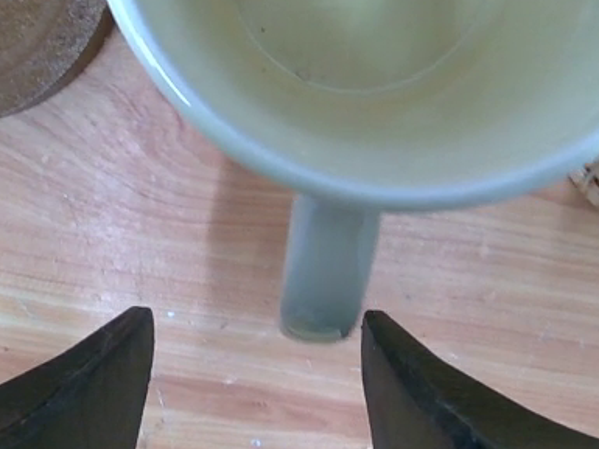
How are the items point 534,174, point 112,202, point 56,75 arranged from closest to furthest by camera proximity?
1. point 534,174
2. point 56,75
3. point 112,202

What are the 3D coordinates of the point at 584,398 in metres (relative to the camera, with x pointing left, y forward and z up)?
(-0.097, 0.205, -0.059)

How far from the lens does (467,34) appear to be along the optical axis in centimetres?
16.5

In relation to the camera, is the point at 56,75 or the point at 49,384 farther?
the point at 56,75

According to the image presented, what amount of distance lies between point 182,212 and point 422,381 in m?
0.107

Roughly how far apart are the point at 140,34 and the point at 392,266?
0.132 meters

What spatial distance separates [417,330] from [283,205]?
6.0 cm

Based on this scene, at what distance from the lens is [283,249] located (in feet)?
0.617

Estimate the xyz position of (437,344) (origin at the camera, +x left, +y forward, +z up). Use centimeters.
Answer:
(-4.5, 19.8, -3.9)

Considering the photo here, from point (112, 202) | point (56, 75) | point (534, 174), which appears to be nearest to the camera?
point (534, 174)

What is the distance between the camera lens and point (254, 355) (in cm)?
19.9

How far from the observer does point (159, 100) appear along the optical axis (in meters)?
0.175

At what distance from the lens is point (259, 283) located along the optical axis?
0.628ft

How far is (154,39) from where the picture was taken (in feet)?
0.242

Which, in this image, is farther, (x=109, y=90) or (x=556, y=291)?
(x=556, y=291)

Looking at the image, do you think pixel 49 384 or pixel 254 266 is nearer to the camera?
pixel 49 384

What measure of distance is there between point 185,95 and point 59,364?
0.056 m

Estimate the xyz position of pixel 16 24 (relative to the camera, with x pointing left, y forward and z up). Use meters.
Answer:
(0.075, 0.159, 0.053)

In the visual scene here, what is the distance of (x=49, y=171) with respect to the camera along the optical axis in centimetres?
18.0

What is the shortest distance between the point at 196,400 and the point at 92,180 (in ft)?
0.266

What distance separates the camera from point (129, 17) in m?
0.072

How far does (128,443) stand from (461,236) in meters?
0.115

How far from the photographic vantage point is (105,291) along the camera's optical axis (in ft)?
0.627
